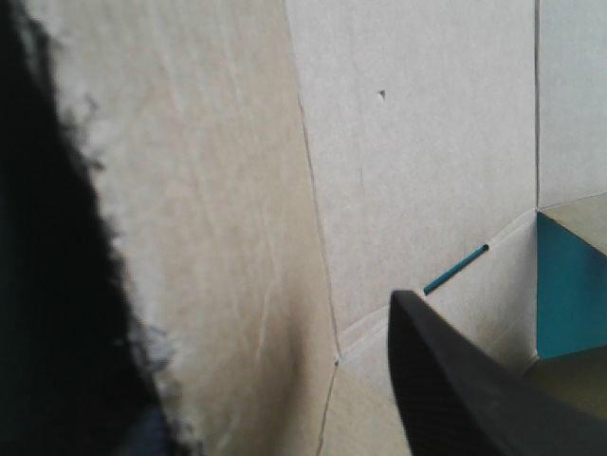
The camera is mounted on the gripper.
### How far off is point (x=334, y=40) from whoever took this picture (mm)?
164 millimetres

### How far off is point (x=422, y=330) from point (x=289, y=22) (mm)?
104 millimetres

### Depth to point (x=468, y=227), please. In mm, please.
237 millimetres

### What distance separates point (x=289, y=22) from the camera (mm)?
150 millimetres

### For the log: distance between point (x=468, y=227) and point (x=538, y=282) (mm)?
99 millimetres

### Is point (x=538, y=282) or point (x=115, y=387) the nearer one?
point (x=115, y=387)

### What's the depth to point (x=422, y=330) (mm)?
94 millimetres

